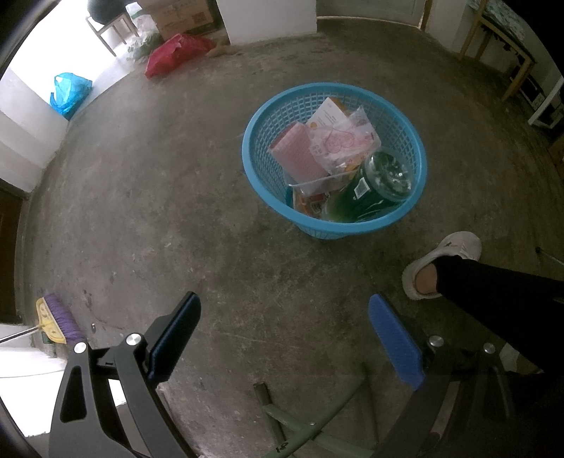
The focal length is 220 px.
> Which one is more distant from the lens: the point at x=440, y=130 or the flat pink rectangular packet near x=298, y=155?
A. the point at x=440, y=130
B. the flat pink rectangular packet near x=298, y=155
A.
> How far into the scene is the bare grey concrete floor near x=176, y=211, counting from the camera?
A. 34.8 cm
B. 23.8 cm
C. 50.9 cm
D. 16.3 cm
C.
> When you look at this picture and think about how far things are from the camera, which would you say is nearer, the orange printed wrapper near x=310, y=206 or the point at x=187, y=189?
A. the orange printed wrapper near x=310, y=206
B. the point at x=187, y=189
A.
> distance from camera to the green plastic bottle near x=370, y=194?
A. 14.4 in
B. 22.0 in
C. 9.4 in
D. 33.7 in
C.
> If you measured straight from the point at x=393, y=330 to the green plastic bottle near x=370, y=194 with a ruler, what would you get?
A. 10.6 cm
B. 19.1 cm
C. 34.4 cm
B.
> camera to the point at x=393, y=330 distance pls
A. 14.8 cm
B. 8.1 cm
B.
